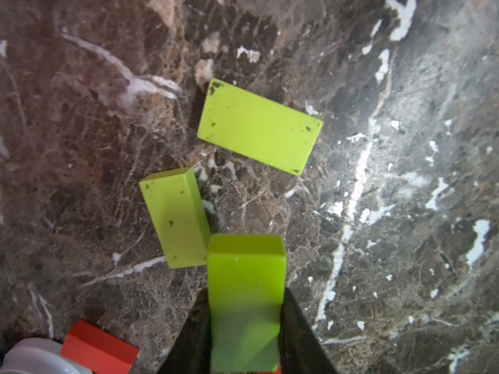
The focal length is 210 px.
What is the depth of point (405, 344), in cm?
16.6
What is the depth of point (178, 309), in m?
0.177
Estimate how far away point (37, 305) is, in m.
0.192
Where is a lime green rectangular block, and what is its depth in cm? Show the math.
Location: (246, 259)
Edges: (209, 303), (282, 303)
Span in the image = 282 - 209 = 73 px
Real span ≈ 2.7 cm
Distance = focal length × real span / span in the image = 210 × 2.7 / 73 = 7.8 cm
